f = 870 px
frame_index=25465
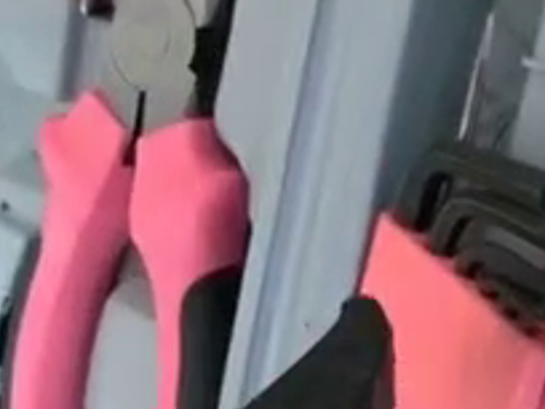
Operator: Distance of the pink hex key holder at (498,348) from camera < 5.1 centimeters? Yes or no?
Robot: No.
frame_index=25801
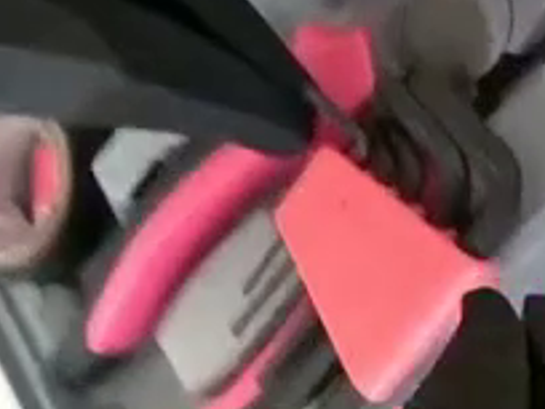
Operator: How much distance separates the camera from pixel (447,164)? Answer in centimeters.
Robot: 14.2 centimeters.
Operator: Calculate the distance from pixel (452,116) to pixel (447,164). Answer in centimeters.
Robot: 1.1 centimeters.
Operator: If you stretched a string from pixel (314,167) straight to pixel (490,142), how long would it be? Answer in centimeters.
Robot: 3.1 centimeters.
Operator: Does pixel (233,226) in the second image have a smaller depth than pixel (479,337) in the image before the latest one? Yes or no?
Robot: No.
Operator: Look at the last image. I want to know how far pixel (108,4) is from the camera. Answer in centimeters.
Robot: 12.9 centimeters.
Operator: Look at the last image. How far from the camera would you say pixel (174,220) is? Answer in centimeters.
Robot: 17.4 centimeters.
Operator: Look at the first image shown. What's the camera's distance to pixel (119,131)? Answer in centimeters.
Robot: 16.5 centimeters.
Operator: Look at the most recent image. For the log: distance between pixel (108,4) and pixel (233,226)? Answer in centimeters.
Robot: 5.6 centimeters.
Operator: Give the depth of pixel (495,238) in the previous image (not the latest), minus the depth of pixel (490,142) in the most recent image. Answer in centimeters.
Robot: -2.8 centimeters.
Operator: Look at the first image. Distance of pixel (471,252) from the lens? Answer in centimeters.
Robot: 11.8 centimeters.
